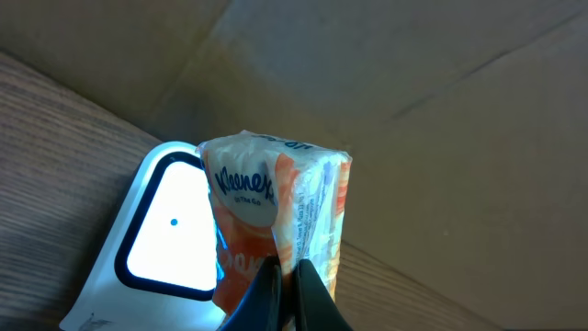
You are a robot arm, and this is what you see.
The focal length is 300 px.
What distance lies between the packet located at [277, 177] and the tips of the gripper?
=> The fingertips are 3.2 centimeters from the packet located at [277, 177].
